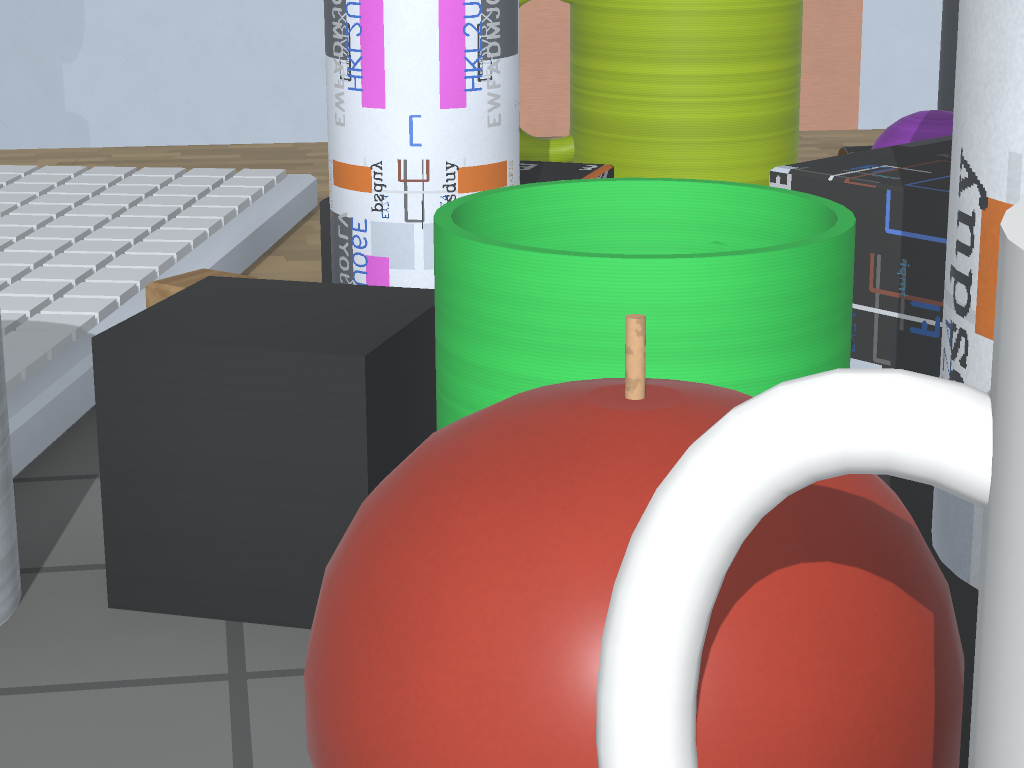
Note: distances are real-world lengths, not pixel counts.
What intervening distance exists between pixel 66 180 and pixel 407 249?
0.794 ft

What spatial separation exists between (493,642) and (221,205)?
0.488 metres

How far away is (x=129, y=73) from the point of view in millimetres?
3916

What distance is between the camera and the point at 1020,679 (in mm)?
181

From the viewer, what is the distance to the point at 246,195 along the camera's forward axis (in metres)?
0.716

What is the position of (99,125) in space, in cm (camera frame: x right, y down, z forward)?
(-78.8, -49.4, 395.2)

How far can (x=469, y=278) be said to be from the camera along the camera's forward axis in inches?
13.30

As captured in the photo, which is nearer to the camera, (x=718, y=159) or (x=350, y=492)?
(x=350, y=492)

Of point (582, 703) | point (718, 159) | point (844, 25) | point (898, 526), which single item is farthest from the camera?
point (844, 25)

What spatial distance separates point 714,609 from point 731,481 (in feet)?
0.117

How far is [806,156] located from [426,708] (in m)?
0.695

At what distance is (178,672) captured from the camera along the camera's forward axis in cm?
36.5

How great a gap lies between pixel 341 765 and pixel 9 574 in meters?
0.163

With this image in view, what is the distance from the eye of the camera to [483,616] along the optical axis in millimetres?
230

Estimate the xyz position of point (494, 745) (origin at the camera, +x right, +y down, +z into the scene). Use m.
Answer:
(-0.002, 0.040, 0.227)

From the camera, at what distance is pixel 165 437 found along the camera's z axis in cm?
38.1

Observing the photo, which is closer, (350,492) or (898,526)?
(898,526)

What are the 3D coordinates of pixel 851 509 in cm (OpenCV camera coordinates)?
(4.0, 1.5, 24.2)

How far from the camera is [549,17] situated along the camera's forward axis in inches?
99.94

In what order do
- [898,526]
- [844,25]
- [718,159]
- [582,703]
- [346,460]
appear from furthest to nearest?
[844,25], [718,159], [346,460], [898,526], [582,703]

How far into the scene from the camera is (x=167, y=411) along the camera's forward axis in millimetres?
379

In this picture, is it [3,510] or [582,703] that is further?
[3,510]
